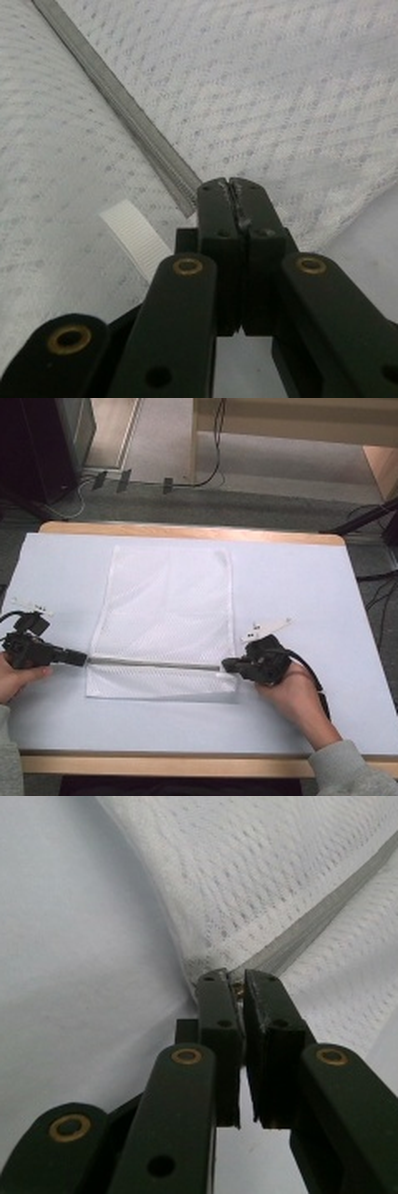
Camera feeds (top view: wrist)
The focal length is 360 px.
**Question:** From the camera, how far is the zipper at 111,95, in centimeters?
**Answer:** 13.6 cm.

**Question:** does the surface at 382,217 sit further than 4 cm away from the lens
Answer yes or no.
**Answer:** Yes.

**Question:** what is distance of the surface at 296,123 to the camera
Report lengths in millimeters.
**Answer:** 104 mm.

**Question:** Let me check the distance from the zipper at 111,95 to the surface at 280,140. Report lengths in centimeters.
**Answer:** 6.9 cm.

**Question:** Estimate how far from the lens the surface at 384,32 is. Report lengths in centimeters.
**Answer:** 10.8 cm.

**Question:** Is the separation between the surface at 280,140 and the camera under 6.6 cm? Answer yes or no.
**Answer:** No.

